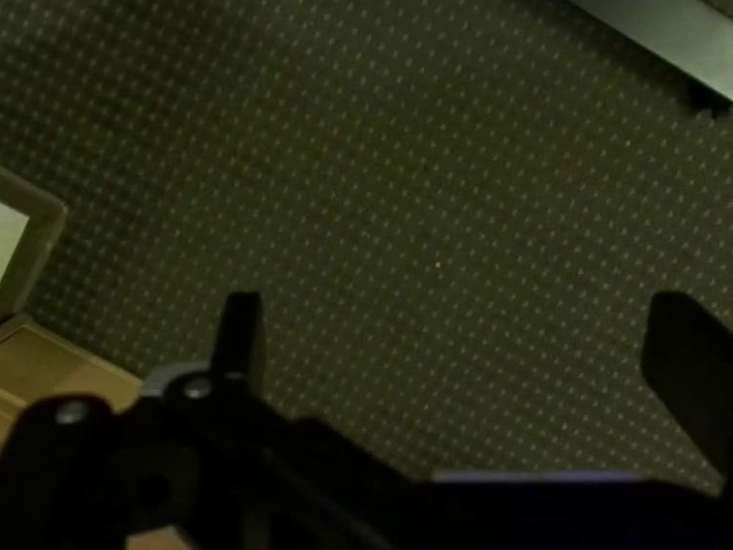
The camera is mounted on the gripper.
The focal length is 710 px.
nearer of the point at column 692, row 23 and the point at column 574, row 397 = point at column 692, row 23
camera depth of the point at column 446, row 259 (cm) = 100.9
camera range to the point at column 728, row 157 (cm) = 98.2
